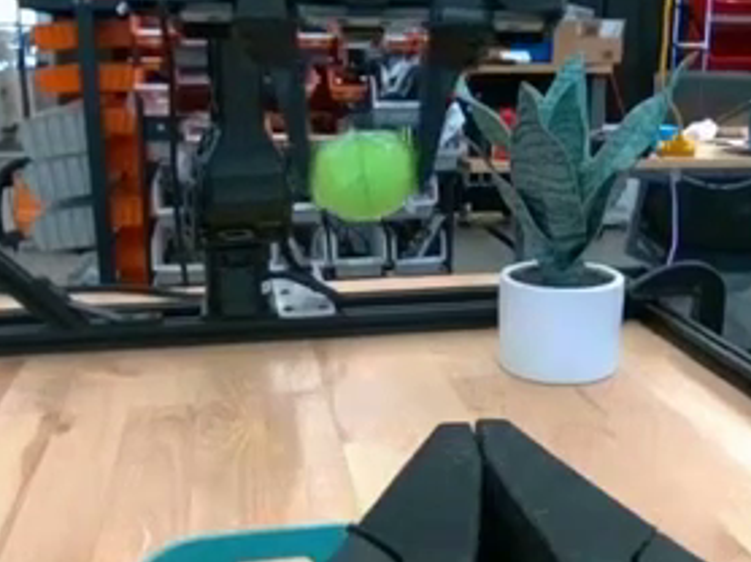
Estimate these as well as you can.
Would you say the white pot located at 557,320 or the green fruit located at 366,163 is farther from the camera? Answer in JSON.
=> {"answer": "white pot"}
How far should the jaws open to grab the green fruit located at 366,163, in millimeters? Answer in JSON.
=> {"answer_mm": 48}
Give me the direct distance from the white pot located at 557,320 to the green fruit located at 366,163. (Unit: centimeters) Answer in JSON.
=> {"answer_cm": 28.9}
